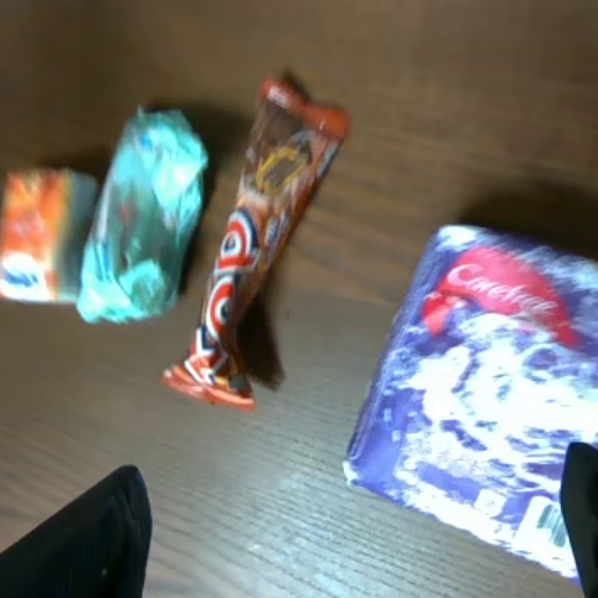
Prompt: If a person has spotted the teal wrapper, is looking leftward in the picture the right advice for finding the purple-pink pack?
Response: No.

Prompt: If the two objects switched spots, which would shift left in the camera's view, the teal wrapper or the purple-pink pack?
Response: The purple-pink pack.

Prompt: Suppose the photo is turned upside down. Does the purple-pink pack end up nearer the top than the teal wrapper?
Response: Yes.

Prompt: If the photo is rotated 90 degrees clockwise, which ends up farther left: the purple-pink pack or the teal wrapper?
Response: The purple-pink pack.

